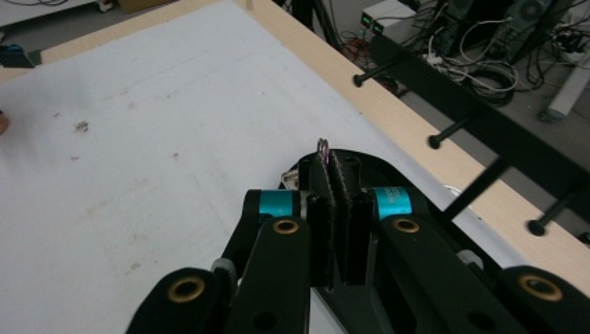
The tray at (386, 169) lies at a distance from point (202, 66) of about 33.7 cm.
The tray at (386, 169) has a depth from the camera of 36.2 cm.
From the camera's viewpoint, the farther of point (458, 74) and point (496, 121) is point (458, 74).
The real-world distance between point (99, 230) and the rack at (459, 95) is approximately 38.3 cm.
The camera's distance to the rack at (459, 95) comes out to 19.2 cm.
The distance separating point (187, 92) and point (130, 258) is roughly 25.3 cm.
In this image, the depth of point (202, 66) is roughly 49.4 cm.
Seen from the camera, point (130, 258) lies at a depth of 32.8 cm.
